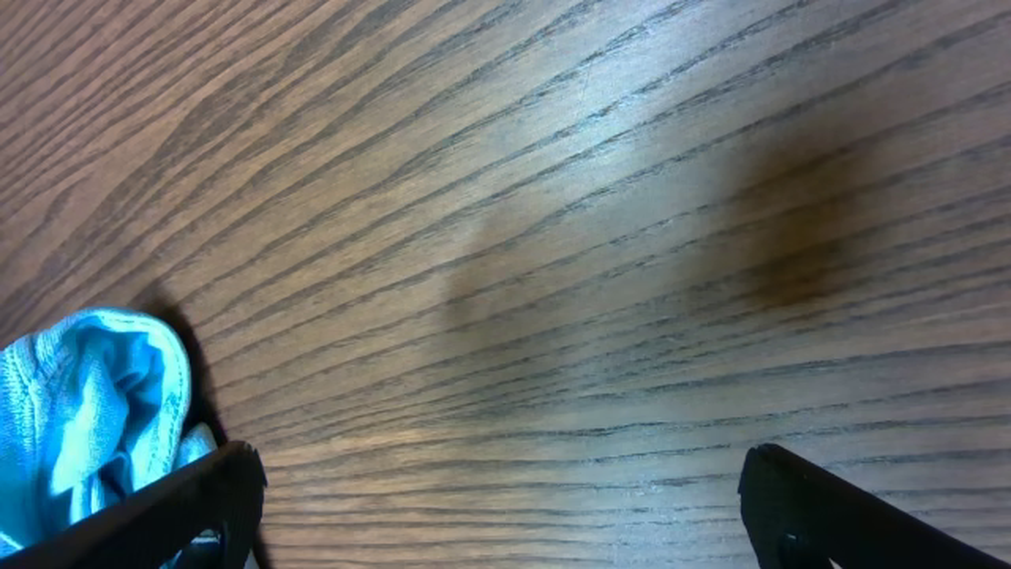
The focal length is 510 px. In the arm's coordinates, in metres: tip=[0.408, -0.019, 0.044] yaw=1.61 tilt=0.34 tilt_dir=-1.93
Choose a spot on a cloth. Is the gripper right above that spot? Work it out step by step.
Cloth: at (97, 372)
Where the gripper would land: (559, 355)
Offset right in the image ≈ -0.161 m
Offset up in the image ≈ -0.023 m
Image right, in the arm's axes = (cos(yaw), sin(yaw)) = (cos(1.61), sin(1.61)) = (-0.039, 0.999)
Image up, in the arm's axes = (-sin(yaw), cos(yaw)) = (-0.999, -0.039)
Move = offset right × image right + offset up × image up = -0.161 × (-0.039, 0.999) + (-0.023) × (-0.999, -0.039) = (0.029, -0.160) m
New position = tip + move = (0.408, -0.019) + (0.029, -0.160) = (0.437, -0.179) m
Length of the move = √(0.029² + (-0.160)²) = 0.163 m
Lined up (within 0.02 m)? 0.163 ≥ 0.02, so no
